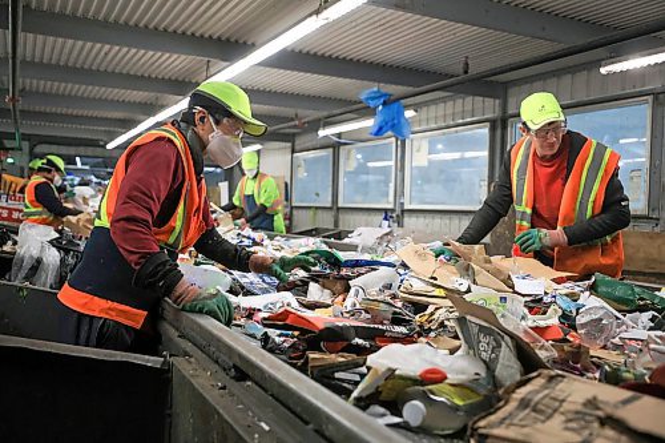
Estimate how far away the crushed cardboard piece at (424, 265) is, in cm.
242.0
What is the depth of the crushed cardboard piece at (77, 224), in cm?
517.6
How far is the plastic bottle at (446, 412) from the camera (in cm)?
94.2
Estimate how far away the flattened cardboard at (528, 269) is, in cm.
246.1
